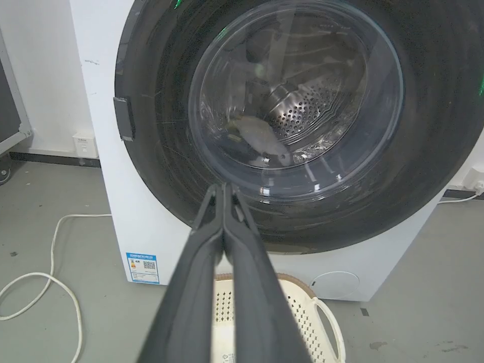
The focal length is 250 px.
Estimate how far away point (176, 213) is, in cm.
43.0
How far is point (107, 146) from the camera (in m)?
0.407
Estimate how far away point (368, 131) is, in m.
0.392
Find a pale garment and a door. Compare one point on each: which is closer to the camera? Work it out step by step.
Pale garment: pixel (258, 138), depth ~ 42.7 cm
Door: pixel (436, 125), depth ~ 31.8 cm
Depths: 31.8 < 42.7
Answer: door
